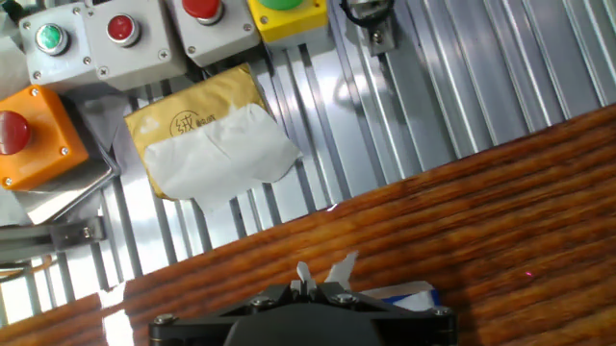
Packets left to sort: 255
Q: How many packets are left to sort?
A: There are 255 packets left to sort.
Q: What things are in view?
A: Push-button boxes, brown packet, white paper, metal slats, wooden surface, gripper
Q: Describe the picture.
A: A dark gripper points over a brown wooden surface toward ridged metal, where a brown packet partly covered by white paper lies near several push-button boxes.
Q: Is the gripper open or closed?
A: The gripper looks closed or nearly closed.
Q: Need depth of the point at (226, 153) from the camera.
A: 41.0 cm
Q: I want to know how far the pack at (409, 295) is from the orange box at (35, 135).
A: 37.4 cm
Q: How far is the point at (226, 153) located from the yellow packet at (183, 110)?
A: 6.0 cm
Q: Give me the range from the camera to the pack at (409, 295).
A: 39.9 cm
